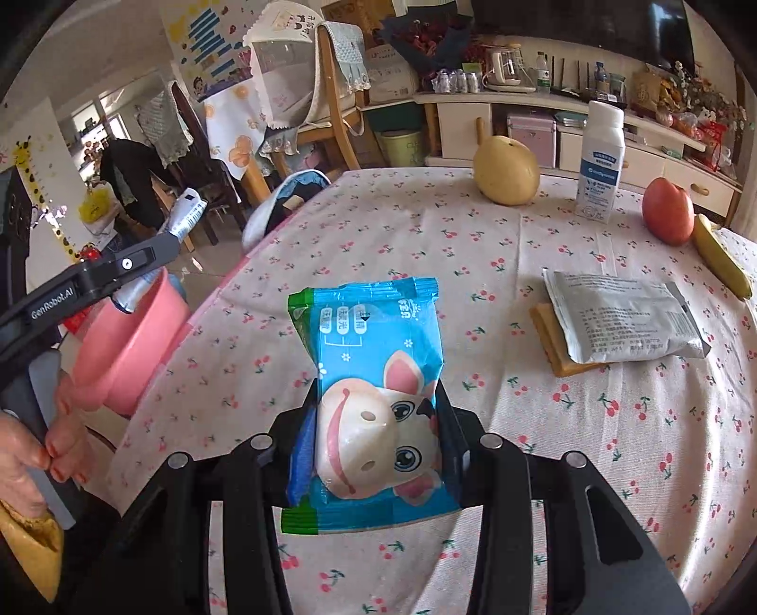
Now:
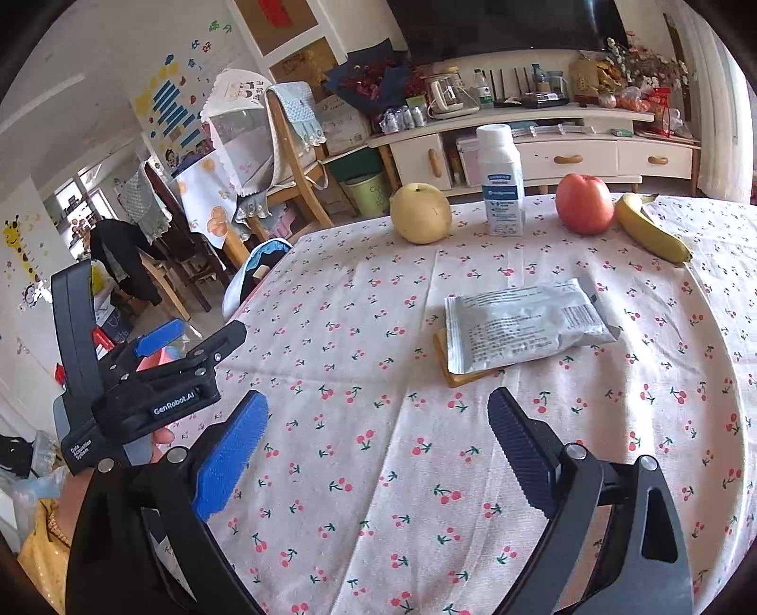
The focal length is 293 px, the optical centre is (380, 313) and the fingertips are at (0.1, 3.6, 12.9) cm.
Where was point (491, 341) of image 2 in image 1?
[609, 332]
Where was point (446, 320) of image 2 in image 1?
[550, 295]
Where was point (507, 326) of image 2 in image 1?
[622, 317]
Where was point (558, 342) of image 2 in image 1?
[666, 347]
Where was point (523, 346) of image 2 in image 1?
[640, 344]
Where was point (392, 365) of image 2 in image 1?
[484, 337]
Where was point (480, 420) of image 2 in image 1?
[587, 421]
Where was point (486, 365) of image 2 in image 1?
[606, 358]
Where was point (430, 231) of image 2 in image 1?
[517, 192]
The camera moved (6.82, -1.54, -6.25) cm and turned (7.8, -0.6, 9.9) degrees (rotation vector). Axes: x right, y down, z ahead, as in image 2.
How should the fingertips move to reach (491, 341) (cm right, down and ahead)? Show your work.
Same point in image 1: (609, 332)
Lens distortion: too large to triangulate
Estimated depth: about 20.5 cm
Right of the camera: about 8.2 cm
Down from the camera: about 2.1 cm
Offset = (right, down, depth) - fingertips = (8.2, 2.1, 20.5) - (0.1, 3.6, 12.9) = (8.1, -1.5, 7.6) cm
Would the fingertips close on that exact spot? no
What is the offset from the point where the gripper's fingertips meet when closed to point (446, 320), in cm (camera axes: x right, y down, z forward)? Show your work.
Same point in image 1: (550, 295)
Lens distortion: too large to triangulate
Estimated depth: about 25.5 cm
Right of the camera: about 5.9 cm
Down from the camera: about 0.6 cm
Offset = (right, down, depth) - fingertips = (5.9, 0.6, 25.5) - (0.1, 3.6, 12.9) = (5.8, -3.0, 12.6) cm
Would the fingertips close on that exact spot? no
